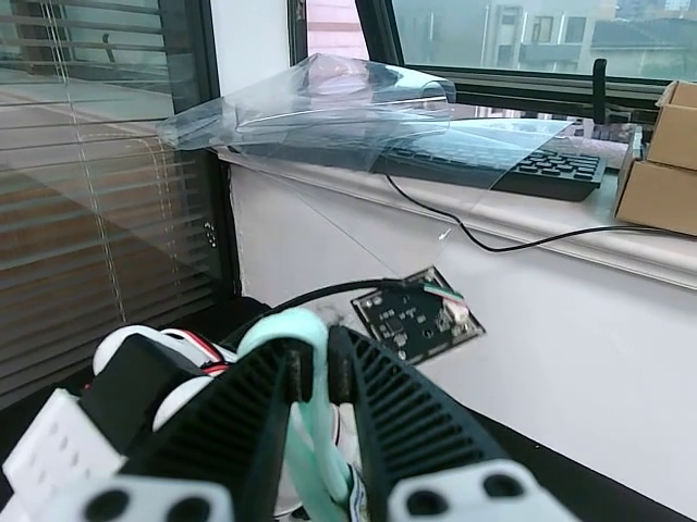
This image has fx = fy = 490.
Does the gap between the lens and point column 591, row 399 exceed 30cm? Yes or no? Yes.
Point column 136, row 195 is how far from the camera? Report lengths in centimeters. About 66.6cm.
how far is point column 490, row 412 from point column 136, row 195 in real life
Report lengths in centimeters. Around 53.4cm.
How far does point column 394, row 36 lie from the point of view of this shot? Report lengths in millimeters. About 853mm.
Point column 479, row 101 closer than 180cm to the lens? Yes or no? Yes.
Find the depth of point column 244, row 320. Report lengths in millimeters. Roughly 762mm from the viewpoint.
